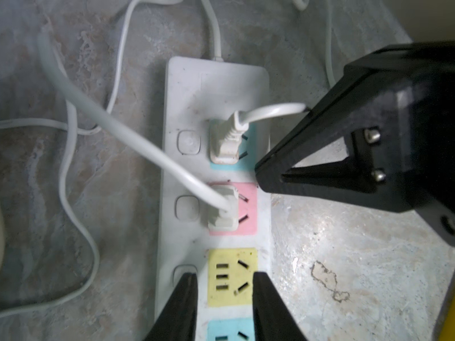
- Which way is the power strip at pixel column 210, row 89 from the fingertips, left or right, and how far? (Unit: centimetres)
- left by 1.1 centimetres
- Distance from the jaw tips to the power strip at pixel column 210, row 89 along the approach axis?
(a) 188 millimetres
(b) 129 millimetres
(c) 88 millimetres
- c
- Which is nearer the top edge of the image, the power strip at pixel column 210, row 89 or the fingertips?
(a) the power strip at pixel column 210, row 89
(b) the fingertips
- a
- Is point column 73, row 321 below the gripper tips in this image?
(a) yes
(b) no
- a
